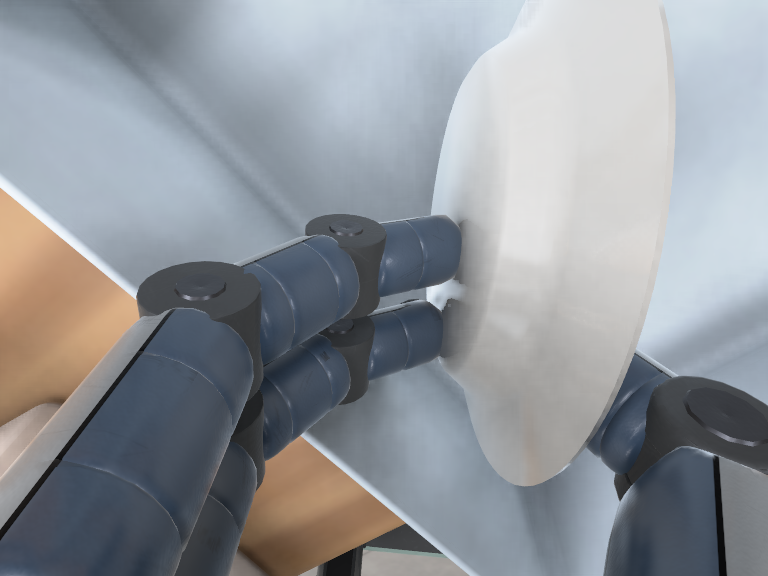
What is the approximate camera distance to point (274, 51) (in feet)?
0.56

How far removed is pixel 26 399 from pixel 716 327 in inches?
12.46

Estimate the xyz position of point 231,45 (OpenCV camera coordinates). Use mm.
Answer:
(-50, -79, 169)

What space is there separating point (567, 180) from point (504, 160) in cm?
1.2

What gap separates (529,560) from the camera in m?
0.20

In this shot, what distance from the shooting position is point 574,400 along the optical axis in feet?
0.27

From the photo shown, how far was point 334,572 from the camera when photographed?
3.113ft

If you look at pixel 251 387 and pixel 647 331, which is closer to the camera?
pixel 251 387

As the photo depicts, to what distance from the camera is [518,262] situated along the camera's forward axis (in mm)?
89

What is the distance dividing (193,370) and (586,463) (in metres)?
0.21

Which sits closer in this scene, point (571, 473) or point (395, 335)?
point (395, 335)

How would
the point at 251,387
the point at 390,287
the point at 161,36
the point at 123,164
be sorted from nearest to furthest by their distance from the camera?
the point at 251,387 < the point at 390,287 < the point at 123,164 < the point at 161,36

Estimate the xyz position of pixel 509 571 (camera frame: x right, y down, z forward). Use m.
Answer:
(0.043, 0.097, 0.178)

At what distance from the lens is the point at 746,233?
19.3 centimetres

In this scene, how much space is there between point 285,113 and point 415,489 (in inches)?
5.15

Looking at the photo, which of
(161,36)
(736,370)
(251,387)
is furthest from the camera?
(736,370)

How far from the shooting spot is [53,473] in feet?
0.15

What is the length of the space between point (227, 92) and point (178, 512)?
156 mm

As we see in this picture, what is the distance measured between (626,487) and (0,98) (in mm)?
147

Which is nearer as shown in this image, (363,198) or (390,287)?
(390,287)

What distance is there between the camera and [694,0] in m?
0.16

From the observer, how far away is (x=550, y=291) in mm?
86

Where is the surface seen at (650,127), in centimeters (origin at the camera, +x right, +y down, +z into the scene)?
(3.6, -2.2, 7.0)
